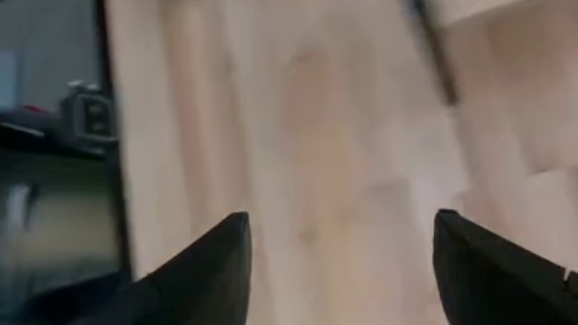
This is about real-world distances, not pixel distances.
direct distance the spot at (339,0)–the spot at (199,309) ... 0.396 meters
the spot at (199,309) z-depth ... 0.068 meters
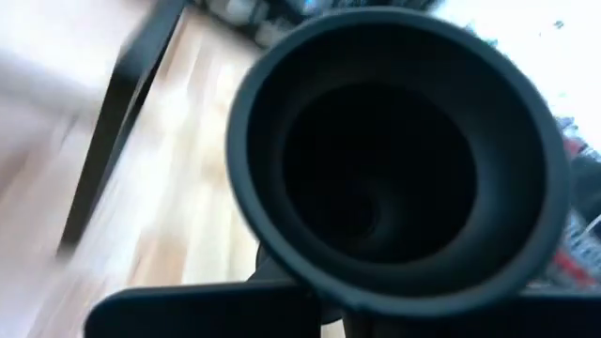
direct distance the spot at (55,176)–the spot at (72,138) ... 0.054 meters
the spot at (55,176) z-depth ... 0.283 meters
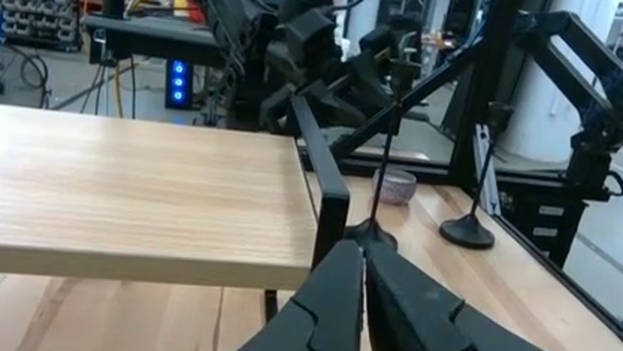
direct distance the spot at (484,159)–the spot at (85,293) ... 0.568 meters
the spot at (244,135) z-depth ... 0.352 meters
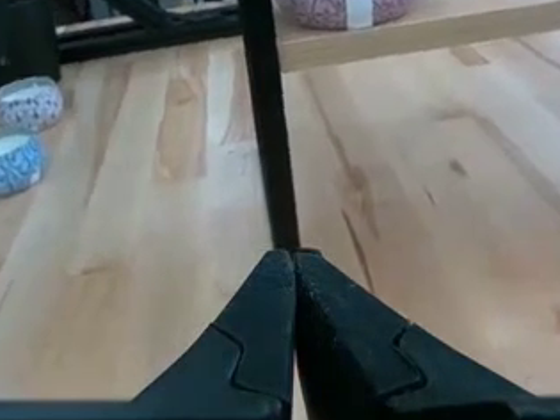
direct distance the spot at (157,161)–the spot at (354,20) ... 0.282 meters
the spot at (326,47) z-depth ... 0.211 meters
